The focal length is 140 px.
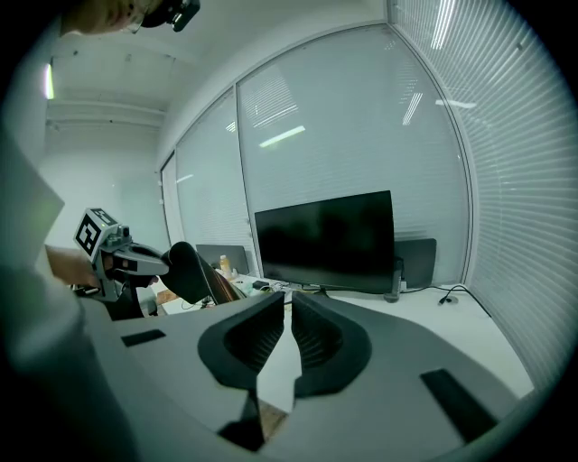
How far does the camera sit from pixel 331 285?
515 mm

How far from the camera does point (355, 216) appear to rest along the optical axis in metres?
0.44

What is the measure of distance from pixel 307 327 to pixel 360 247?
42.6 centimetres

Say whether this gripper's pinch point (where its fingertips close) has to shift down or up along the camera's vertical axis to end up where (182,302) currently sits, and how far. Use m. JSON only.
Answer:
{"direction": "down", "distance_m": 0.394}

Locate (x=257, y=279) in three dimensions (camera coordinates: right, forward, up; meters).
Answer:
(-0.228, 0.910, -0.352)

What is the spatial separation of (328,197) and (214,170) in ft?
3.15

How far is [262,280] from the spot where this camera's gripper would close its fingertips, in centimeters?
84.6

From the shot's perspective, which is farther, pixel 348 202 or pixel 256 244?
pixel 256 244

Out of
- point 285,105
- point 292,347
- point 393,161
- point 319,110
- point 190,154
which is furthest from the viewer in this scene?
point 190,154

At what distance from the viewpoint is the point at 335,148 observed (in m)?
0.58

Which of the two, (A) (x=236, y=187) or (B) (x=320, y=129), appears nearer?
(B) (x=320, y=129)

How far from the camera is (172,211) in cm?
158.1

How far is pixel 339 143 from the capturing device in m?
0.56

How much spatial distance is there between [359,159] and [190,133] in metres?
1.78

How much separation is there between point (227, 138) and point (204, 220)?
75.6 centimetres

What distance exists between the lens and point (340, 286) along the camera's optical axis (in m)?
0.50

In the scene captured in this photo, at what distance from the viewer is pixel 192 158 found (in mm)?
1174

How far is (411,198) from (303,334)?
0.67 meters

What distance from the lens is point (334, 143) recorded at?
1.887 feet

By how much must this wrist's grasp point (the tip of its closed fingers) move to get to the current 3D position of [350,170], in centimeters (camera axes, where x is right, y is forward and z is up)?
(28.2, 46.1, 31.8)

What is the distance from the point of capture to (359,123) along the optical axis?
1.642ft

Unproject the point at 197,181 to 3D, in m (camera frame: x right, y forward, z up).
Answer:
(-0.921, 1.163, 0.467)

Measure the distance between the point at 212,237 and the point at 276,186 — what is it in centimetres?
80.3

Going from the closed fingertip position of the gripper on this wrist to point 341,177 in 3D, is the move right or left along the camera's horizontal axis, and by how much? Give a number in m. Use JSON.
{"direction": "right", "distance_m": 0.245}

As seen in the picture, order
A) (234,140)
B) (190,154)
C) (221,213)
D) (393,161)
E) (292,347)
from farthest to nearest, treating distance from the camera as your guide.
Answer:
(190,154) → (221,213) → (234,140) → (393,161) → (292,347)

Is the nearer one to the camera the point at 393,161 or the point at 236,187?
the point at 393,161

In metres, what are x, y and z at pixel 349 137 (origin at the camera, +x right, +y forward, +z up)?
(0.275, 0.537, 0.424)
